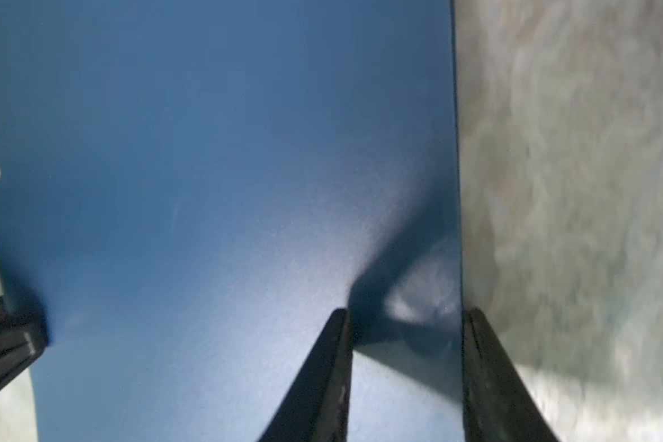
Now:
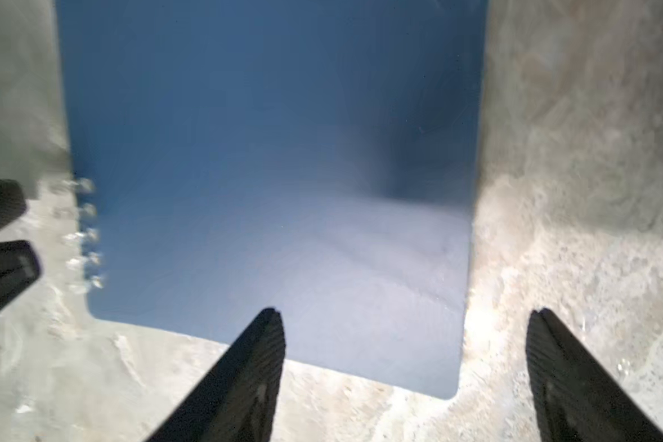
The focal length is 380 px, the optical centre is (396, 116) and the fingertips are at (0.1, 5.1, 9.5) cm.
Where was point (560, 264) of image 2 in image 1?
[571, 235]
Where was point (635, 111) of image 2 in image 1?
[656, 9]
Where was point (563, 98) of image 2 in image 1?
[555, 4]
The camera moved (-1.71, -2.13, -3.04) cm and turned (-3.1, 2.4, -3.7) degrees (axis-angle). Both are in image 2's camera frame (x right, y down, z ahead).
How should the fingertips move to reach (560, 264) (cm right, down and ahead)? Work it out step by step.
In image 1: (571, 235)
Lens distortion: small, but non-square pixels can throw off triangulation
Depth ≈ 12.6 cm
Right of the camera ≈ 5.4 cm
Down from the camera ≈ 4.6 cm
Offset = (right, down, depth) - fingertips = (5.4, 4.6, 12.6) - (0.1, 5.1, 9.5) = (5.3, -0.5, 3.1) cm
Would the fingertips close on that exact spot? no
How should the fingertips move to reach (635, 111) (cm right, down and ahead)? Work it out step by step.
In image 1: (656, 9)
Lens distortion: small
Corrected for the turn = (656, 9) rotated by (3.1, -2.4, 3.7) degrees = (644, 6)
Shift in y = 6 - 111 = -105 px
Pixels from centre = 6 - 116 = -110 px
Depth = (focal length * move down - pixels from centre * move ahead) / shift = (380 * (-2.13) - (-110) * (-3.04)) / (-105) = (-809.4 - 334.4) / (-105) = -1143.8 / (-105) = 10.9 cm
Right of the camera = (x - centre x) * depth / focal length = (635 - 396) * 10.9 / 380 = 6.9 cm
Down from the camera = (y - centre y) * depth / focal length = (111 - 116) * 10.9 / 380 = -0.1 cm
Offset = (right, down, depth) - fingertips = (6.9, -0.1, 10.9) - (0.1, 5.1, 9.5) = (6.8, -5.2, 1.4) cm
Would the fingertips close on that exact spot? no
